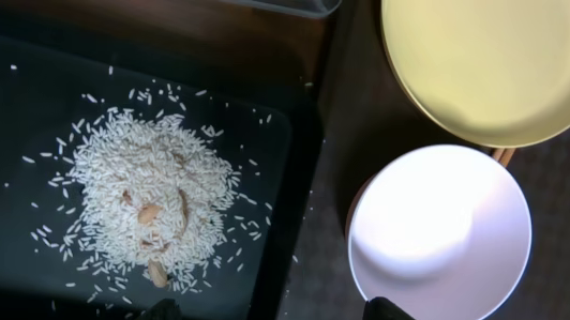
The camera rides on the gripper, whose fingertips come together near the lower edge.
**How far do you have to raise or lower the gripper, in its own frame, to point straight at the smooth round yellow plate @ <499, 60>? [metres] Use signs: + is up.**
0.049

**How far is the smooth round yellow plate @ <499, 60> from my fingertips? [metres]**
0.267

